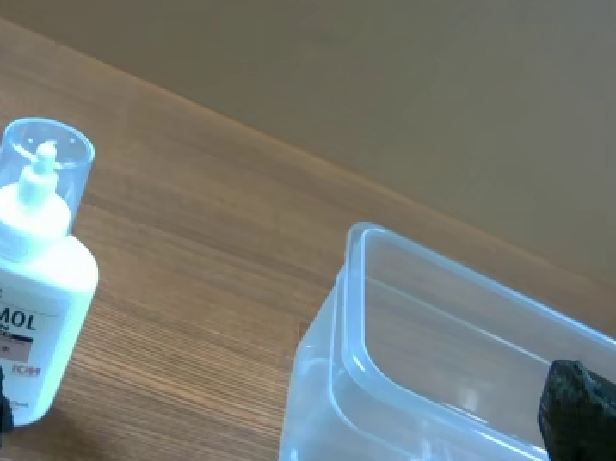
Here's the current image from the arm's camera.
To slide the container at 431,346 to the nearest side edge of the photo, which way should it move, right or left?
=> right
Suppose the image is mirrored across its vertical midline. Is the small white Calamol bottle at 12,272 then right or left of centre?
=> right
